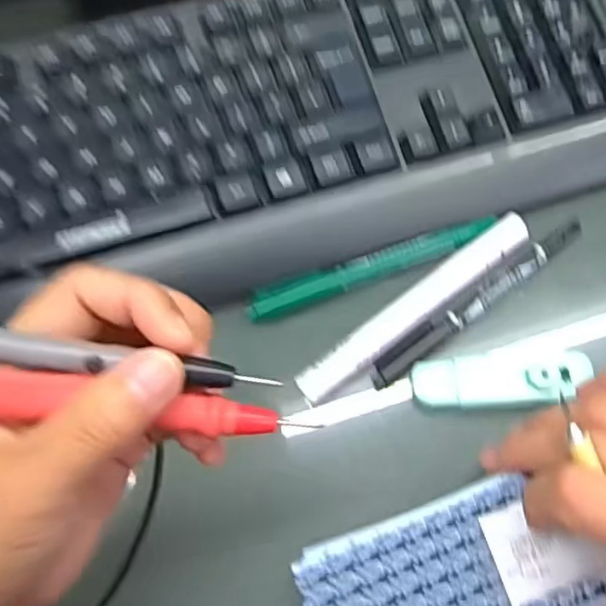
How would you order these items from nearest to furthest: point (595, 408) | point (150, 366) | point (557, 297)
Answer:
point (150, 366) < point (595, 408) < point (557, 297)

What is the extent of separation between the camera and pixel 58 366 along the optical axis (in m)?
0.208

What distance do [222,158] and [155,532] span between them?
181mm

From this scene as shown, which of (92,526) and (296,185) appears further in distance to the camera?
(296,185)

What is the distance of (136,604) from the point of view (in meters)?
0.297

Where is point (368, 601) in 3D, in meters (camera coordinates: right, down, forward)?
(0.029, 0.124, 0.258)

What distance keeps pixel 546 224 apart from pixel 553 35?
107 millimetres

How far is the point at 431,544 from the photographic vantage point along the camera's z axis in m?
0.261

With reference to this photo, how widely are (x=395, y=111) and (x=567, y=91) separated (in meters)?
0.095

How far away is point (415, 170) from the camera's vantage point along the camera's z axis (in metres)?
0.327

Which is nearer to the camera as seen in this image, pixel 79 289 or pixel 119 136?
pixel 79 289

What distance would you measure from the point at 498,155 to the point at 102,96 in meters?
0.206

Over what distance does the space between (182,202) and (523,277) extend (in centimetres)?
17.7

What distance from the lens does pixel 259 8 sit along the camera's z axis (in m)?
0.345

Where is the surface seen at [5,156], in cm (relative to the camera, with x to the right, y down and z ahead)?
(-14.1, -7.2, 33.5)

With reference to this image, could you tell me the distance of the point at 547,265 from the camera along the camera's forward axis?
318 millimetres

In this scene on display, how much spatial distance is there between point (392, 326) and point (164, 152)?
14.2 centimetres

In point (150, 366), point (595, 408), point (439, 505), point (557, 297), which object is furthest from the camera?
point (557, 297)

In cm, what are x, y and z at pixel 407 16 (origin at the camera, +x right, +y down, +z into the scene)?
(5.9, -15.7, 34.0)

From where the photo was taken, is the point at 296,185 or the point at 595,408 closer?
the point at 595,408

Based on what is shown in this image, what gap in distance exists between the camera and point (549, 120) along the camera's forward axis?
1.059 feet

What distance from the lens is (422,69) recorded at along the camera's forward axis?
1.094ft

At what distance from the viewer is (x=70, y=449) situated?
19.2 centimetres
